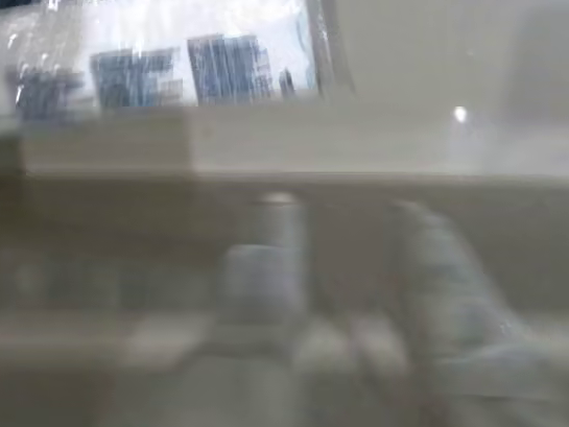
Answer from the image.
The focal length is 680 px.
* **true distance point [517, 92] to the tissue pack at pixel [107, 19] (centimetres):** 22.3
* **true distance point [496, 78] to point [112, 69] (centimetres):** 20.7
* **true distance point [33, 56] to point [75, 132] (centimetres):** 5.2
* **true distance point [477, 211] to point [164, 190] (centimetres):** 16.9
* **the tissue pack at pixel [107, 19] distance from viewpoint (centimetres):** 33.8
